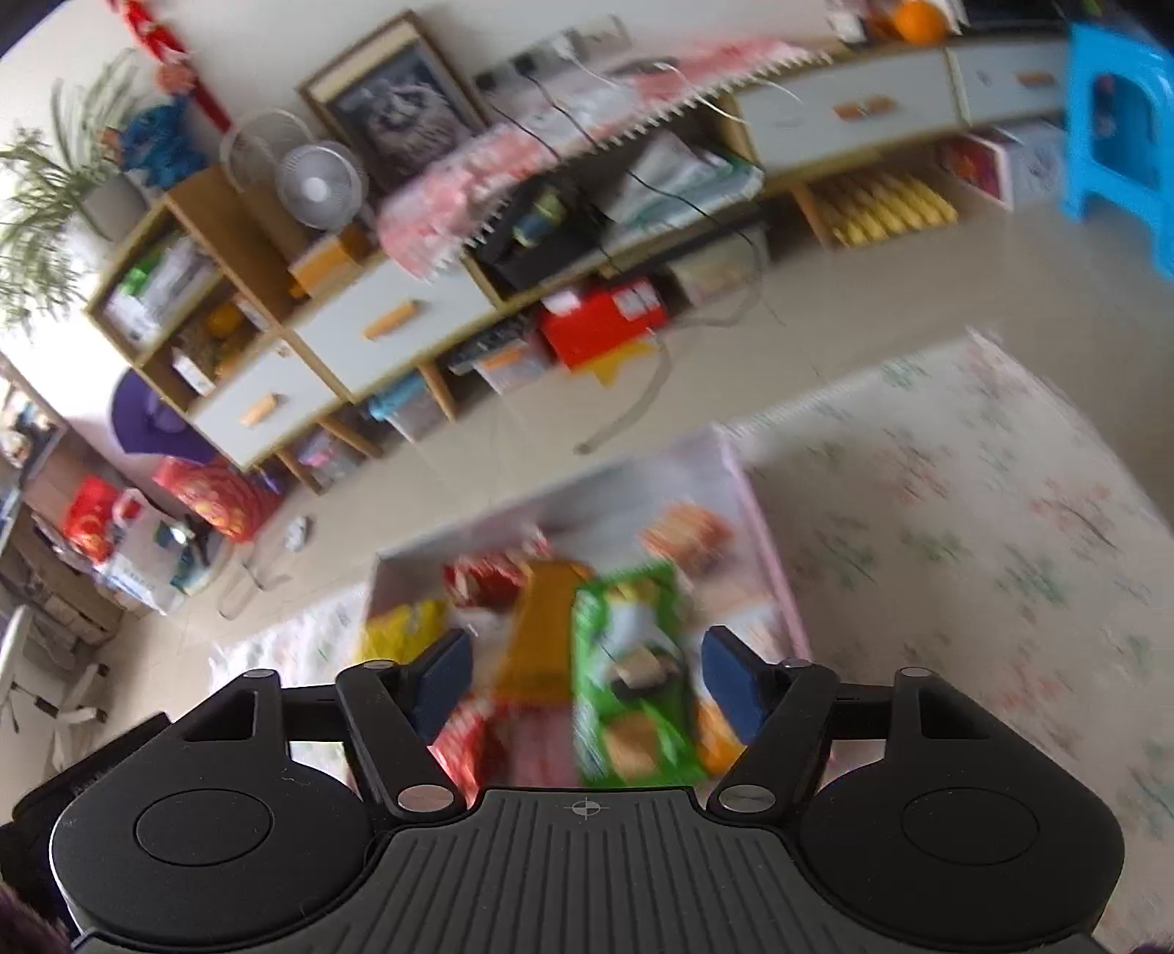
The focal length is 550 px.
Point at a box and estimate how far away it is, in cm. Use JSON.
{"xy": [613, 316], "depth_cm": 96.8}
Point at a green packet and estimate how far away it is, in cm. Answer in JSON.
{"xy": [633, 710], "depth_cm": 22.0}
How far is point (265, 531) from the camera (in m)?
1.31
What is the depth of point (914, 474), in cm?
26.5
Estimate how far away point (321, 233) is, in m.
0.89
